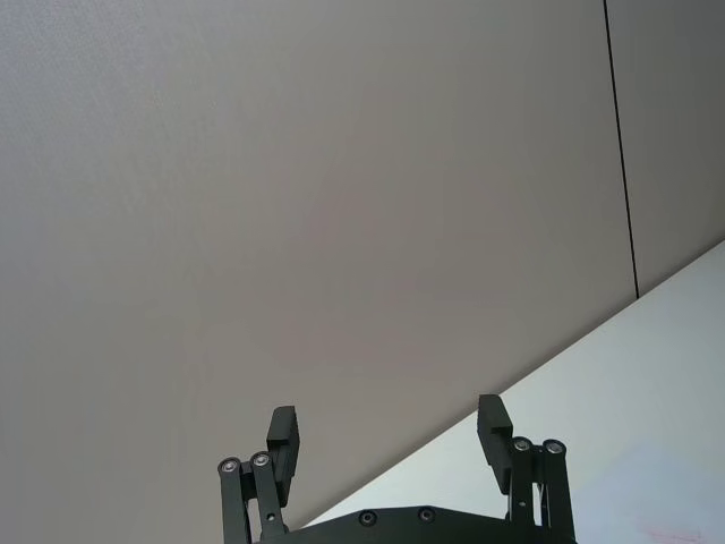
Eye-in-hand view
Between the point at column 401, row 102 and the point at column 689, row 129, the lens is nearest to the point at column 401, row 102.
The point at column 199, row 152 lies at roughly 29.2 cm from the camera.
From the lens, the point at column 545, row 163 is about 43.9 cm away.
